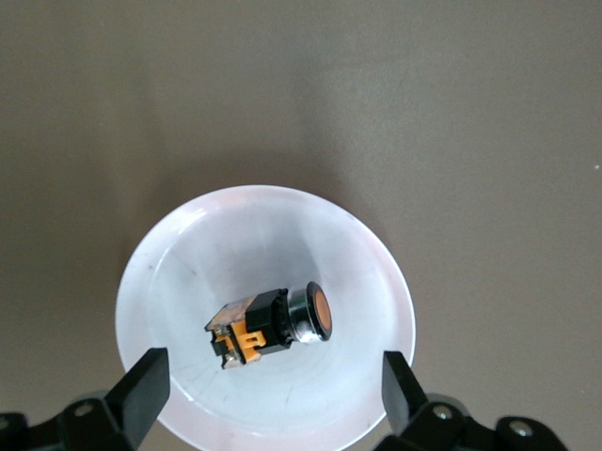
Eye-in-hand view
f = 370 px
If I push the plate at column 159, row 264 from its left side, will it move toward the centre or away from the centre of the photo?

toward the centre

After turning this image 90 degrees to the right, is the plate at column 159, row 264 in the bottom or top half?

top

